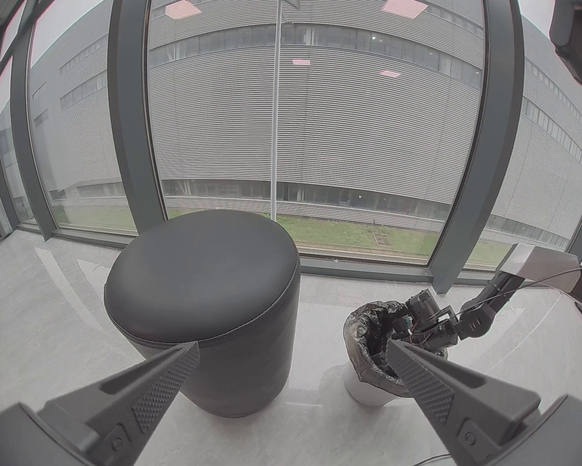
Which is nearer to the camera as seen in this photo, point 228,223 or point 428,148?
point 228,223

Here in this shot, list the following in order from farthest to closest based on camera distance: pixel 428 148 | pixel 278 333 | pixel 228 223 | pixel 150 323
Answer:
pixel 428 148 > pixel 228 223 > pixel 278 333 > pixel 150 323

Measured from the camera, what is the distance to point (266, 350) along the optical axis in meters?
0.213

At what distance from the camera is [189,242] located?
0.266 m

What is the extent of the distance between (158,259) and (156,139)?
27.80 inches

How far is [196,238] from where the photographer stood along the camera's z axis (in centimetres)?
27.4

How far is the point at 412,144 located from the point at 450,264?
0.492m

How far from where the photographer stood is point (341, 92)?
540 mm

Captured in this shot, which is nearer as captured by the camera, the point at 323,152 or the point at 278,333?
the point at 278,333

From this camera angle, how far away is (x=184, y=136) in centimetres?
66.0

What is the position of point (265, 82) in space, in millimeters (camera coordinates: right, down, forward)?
(-83, -494, 564)

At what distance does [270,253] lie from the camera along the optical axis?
254 mm

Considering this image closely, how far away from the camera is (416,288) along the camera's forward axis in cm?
78.6

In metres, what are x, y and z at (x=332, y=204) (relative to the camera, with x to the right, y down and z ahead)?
(0.159, -0.110, 0.753)

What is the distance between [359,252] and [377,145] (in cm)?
47.2

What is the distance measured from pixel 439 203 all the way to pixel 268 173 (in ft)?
2.251

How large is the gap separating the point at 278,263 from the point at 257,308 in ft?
0.221

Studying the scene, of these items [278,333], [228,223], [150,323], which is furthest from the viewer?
[228,223]

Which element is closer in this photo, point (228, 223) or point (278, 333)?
point (278, 333)

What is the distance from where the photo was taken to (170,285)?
19.8 centimetres

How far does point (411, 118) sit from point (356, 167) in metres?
0.253

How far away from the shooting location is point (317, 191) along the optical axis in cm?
73.1

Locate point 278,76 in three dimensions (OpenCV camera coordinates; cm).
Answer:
(-3.8, -50.9, 55.4)
